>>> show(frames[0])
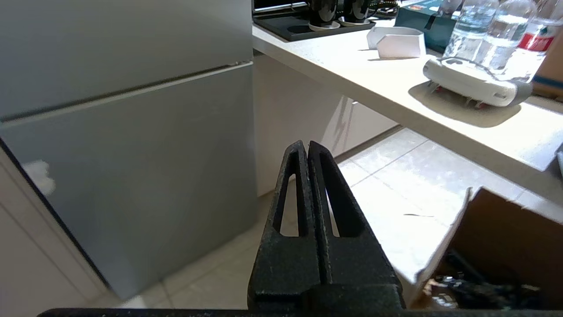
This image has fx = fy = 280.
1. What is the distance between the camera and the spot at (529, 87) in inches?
20.2
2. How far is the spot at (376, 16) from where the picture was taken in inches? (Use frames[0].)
44.7
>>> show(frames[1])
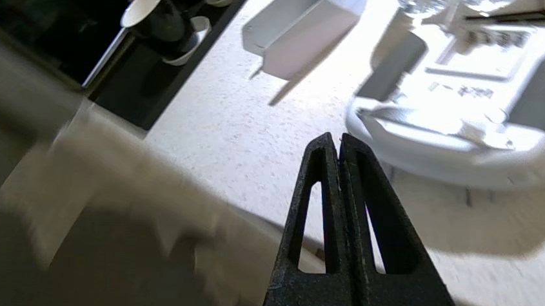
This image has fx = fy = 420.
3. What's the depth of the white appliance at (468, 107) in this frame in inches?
12.6
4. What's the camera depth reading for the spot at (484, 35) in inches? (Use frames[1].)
14.9
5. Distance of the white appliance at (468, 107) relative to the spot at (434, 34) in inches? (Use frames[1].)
5.0
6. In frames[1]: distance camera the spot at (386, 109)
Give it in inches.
14.2
